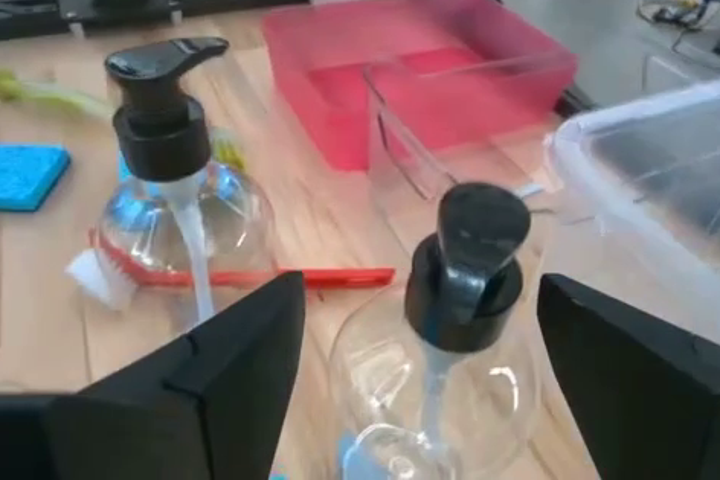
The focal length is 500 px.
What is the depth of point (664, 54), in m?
2.716
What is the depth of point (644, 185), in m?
0.274
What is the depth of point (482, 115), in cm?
44.1
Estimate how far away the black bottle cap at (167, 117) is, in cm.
17.3
